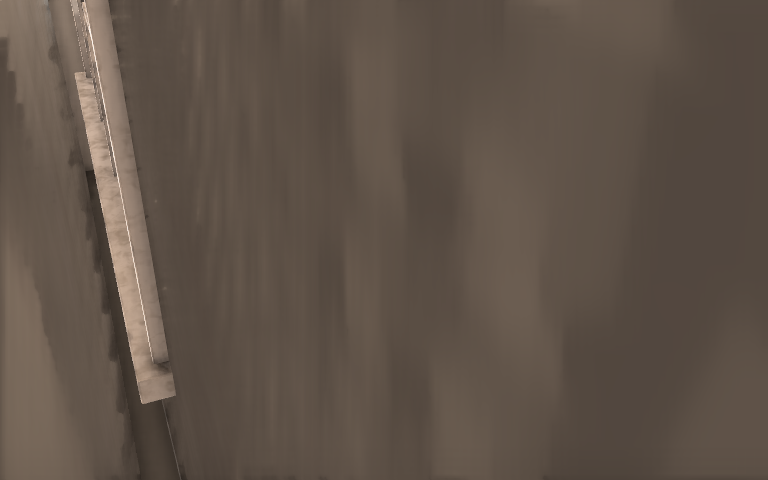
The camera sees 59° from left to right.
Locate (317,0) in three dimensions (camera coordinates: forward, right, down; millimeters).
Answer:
(144, -14, -51)

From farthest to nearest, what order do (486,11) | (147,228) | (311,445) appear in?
(147,228) > (311,445) > (486,11)

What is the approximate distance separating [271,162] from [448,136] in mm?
115

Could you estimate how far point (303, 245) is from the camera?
19.3 centimetres

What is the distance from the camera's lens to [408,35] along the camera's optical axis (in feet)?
0.356

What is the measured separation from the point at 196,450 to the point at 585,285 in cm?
89.3

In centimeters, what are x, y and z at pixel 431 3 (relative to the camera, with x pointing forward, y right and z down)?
(10.0, 0.7, -3.5)

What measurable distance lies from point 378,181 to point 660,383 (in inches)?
2.87

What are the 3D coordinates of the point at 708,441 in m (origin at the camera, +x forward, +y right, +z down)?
(0.066, 0.032, 0.020)

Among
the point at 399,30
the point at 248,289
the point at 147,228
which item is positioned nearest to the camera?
the point at 399,30

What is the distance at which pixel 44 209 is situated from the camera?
2.031 ft

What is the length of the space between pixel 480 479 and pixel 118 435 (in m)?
1.140

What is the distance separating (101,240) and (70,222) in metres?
1.935

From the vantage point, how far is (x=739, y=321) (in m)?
0.060

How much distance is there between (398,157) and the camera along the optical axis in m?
0.121

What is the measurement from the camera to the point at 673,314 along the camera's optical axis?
6.7 centimetres

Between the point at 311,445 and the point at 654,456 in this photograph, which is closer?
the point at 654,456

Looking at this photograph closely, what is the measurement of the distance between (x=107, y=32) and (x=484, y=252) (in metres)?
0.822

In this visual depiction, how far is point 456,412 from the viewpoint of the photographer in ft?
0.391

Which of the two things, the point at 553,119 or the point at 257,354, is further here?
the point at 257,354

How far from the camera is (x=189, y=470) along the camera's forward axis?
121.1cm

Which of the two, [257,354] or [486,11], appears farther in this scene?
[257,354]

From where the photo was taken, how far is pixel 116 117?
86.3cm
